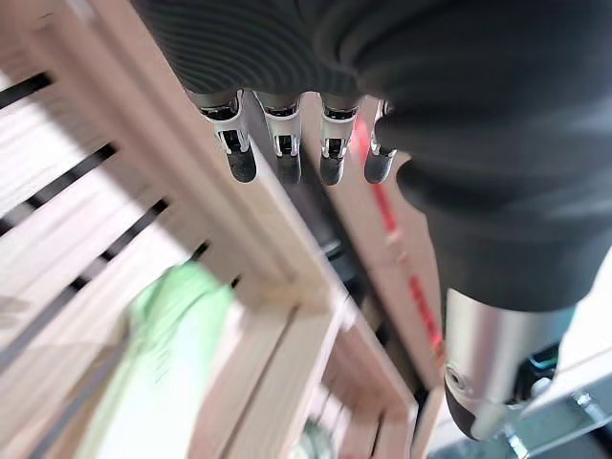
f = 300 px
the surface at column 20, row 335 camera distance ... 10 inches
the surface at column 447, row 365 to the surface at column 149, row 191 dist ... 14 inches
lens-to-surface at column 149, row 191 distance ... 13 inches
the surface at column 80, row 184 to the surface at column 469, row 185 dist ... 14 inches
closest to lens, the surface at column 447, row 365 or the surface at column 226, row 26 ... The surface at column 226, row 26
